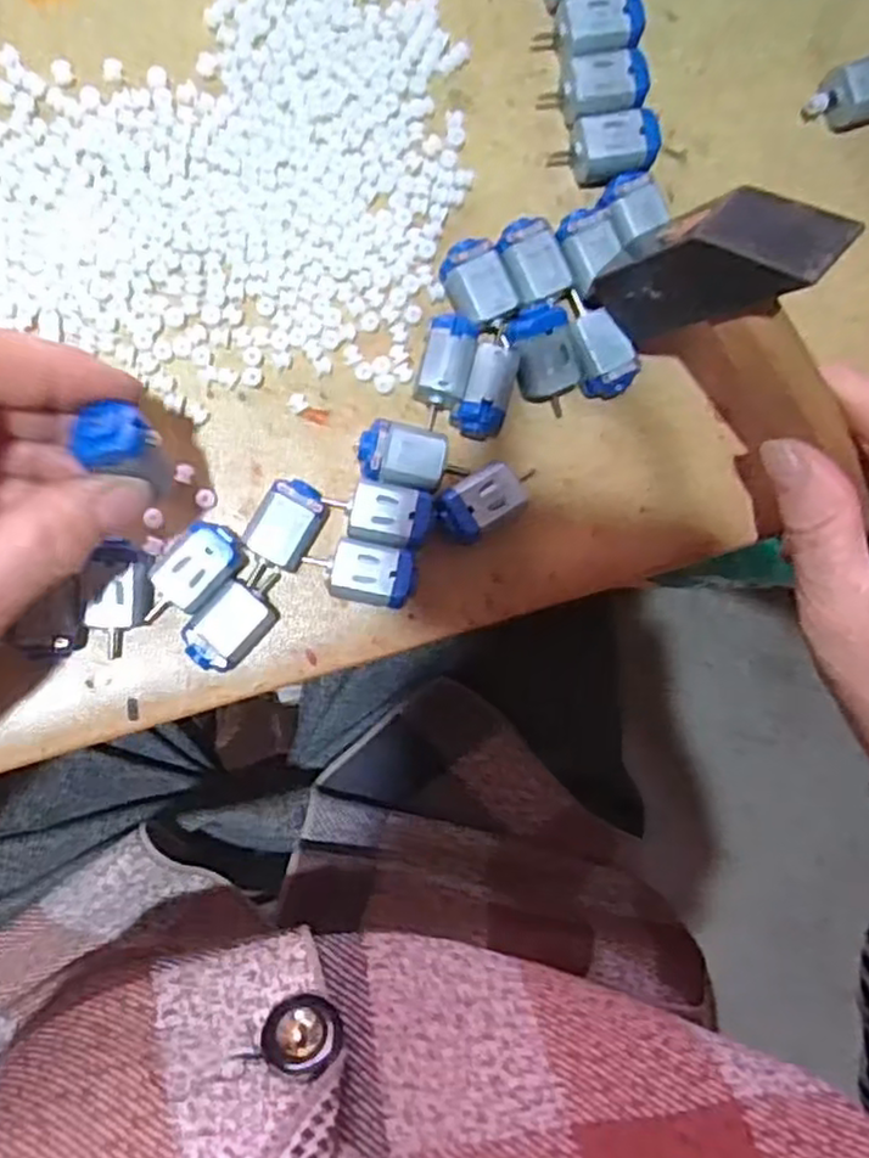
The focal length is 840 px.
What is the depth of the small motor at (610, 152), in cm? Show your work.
Edge pixels: (569, 147), (661, 147)
Actual span ≈ 3.1 cm
Apparent span = 661 - 569 = 92 px
Distance = focal length · actual span / apparent span = 840 · 3.1 / 92 = 28.3 cm
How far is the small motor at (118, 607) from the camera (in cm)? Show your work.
Edge pixels: (125, 544), (112, 658)
Actual span ≈ 3.6 cm
Apparent span = √((125 - 112)² + (658 - 544)²) = 115 px
Distance = focal length · actual span / apparent span = 840 · 3.6 / 115 = 26.3 cm
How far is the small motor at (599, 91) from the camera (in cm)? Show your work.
Edge pixels: (559, 94), (649, 73)
Actual span ≈ 3.1 cm
Apparent span = √((649 - 559)² + (94 - 73)²) = 92 px
Distance = focal length · actual span / apparent span = 840 · 3.1 / 92 = 28.3 cm
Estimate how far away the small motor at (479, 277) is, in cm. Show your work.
Edge pixels: (457, 243), (494, 324)
Actual span ≈ 2.9 cm
Apparent span = √((494 - 457)² + (324 - 243)²) = 89 px
Distance = focal length · actual span / apparent span = 840 · 2.9 / 89 = 27.4 cm
